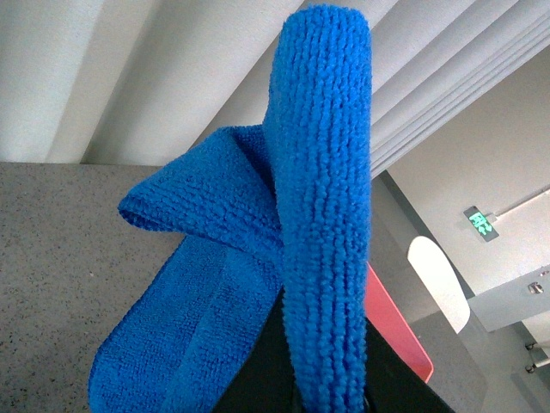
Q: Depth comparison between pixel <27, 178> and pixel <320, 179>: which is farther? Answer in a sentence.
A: My answer is pixel <27, 178>.
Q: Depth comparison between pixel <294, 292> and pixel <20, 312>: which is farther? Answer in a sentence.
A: My answer is pixel <20, 312>.
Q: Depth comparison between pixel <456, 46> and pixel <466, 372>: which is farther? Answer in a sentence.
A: My answer is pixel <466, 372>.
